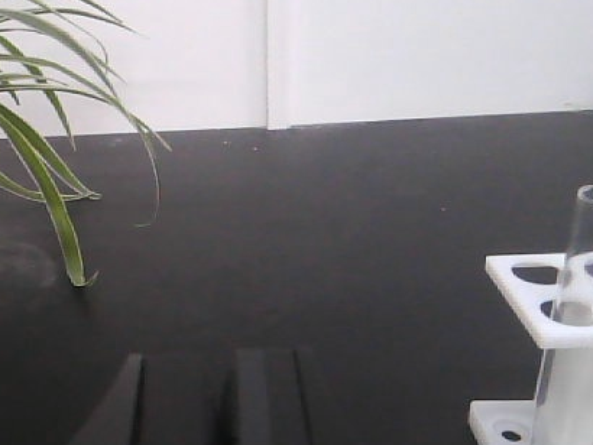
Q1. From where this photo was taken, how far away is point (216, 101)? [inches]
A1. 33.2 in

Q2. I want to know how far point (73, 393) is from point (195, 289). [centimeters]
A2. 13.1 cm

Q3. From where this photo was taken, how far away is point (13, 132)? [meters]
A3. 0.507 m

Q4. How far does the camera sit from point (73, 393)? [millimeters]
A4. 388 mm

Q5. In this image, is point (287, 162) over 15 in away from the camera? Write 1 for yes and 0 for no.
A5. 1

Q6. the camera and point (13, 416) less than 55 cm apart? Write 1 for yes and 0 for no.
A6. 1

